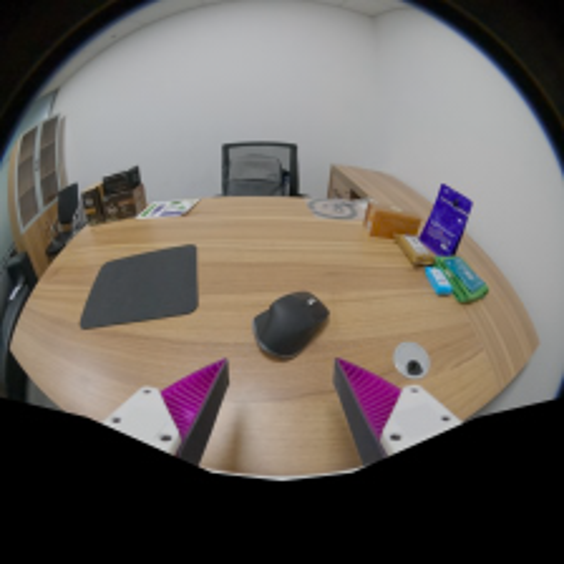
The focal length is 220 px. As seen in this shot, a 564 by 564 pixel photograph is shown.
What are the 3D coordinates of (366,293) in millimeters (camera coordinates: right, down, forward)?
(152, 22, 381)

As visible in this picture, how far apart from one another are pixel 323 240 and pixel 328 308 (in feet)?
0.709

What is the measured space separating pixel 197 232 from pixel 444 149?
4.077 feet

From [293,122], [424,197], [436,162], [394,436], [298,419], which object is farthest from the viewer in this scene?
[293,122]

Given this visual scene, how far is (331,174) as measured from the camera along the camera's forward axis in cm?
136.2

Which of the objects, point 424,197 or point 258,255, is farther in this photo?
point 424,197

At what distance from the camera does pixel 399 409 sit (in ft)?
0.261

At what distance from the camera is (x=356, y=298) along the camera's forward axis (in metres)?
0.369

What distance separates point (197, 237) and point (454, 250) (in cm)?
70.0

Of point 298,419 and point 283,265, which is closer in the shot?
point 298,419

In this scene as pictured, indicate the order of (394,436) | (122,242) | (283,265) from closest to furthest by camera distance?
(394,436) → (283,265) → (122,242)

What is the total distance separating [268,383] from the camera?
0.248 m

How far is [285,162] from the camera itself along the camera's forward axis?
1102mm

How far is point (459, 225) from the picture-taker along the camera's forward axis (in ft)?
1.418

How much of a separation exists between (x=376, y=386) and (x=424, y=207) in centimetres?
104.0

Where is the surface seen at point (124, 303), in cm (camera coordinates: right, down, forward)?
(-28.3, 4.0, 31.9)

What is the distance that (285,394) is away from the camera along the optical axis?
0.239 meters

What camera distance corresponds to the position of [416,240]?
492 millimetres

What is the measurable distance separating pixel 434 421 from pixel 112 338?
1.297 feet

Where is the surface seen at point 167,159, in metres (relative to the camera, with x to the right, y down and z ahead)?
(-0.997, -1.052, 1.503)

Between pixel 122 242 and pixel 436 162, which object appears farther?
pixel 436 162

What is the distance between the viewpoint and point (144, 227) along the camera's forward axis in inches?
21.13

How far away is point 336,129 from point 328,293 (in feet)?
5.489
